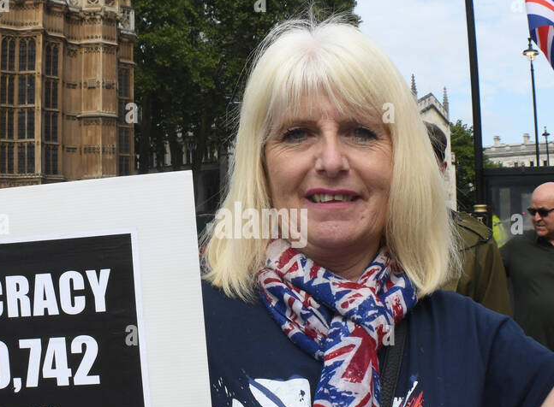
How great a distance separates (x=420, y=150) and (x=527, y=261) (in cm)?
425

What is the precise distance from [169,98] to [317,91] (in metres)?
41.6

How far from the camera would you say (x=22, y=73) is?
37233mm

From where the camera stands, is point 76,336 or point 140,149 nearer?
point 76,336

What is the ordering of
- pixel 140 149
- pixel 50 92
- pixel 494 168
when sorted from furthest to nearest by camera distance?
pixel 140 149, pixel 50 92, pixel 494 168

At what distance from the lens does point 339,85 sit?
1619 mm

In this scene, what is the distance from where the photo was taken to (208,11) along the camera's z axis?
42088mm

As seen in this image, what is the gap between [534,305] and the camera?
5.48 metres

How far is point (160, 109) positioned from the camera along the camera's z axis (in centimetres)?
4415

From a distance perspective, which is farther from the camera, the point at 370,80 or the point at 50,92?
the point at 50,92

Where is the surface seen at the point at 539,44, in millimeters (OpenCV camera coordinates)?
(1612, -975, 4624)

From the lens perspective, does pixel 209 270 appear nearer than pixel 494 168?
Yes

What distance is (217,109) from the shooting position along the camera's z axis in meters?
41.9

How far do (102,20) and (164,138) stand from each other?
30.9ft

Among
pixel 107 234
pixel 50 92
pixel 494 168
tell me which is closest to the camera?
pixel 107 234

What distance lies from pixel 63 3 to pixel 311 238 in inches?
1549

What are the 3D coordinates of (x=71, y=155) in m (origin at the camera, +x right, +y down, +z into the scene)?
(-10.70, -2.49, 38.03)

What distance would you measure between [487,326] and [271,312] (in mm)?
491

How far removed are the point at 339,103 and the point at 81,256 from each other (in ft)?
2.13

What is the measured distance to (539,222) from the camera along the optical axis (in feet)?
18.2

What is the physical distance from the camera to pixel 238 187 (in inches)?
69.1

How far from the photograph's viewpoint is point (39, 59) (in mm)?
36931

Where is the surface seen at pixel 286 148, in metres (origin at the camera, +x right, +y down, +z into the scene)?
(0.02, -0.12, 1.68)
